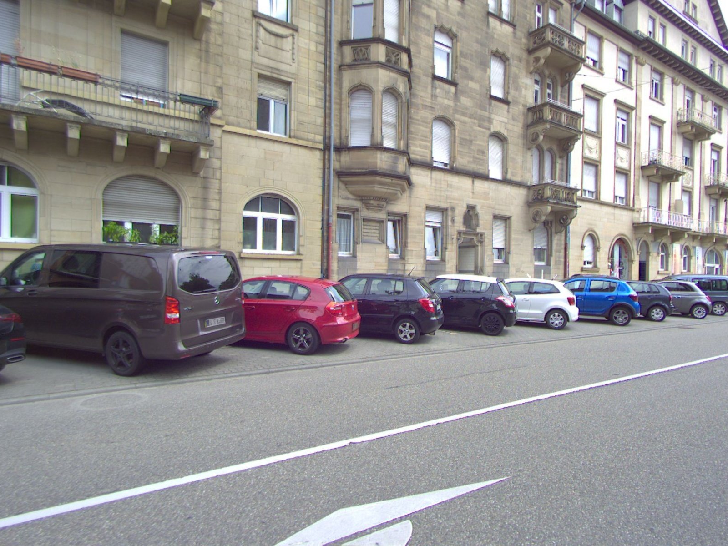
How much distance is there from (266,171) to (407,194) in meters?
6.01

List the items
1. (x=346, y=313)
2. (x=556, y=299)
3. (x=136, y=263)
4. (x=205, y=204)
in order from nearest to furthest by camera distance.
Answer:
(x=136, y=263)
(x=346, y=313)
(x=205, y=204)
(x=556, y=299)

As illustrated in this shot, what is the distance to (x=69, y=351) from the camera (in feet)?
24.2

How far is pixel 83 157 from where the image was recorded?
36.3ft

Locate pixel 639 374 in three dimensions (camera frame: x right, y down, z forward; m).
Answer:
(4.27, 1.51, 7.09)

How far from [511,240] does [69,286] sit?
19100mm

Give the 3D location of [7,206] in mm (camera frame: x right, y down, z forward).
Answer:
(-8518, -1531, 10450)

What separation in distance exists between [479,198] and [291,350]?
47.5ft

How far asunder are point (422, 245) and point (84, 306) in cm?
1362

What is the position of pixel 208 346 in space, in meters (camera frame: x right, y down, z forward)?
(-2.86, 1.30, 8.11)

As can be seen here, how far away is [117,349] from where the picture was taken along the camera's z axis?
6544mm

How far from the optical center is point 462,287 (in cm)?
1247

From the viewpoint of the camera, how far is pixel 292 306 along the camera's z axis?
8523 mm

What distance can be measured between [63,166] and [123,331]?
22.5 feet

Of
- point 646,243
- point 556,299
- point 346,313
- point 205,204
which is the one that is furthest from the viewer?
point 646,243

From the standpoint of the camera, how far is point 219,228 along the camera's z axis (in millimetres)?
13544

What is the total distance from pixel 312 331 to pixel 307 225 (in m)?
7.34

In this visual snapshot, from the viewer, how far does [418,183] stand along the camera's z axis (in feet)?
59.9

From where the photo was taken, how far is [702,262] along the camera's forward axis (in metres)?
36.1

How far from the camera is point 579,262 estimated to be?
2552 centimetres

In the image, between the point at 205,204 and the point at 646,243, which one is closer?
the point at 205,204

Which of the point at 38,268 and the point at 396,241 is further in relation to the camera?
the point at 396,241

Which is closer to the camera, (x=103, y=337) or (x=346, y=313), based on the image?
(x=103, y=337)
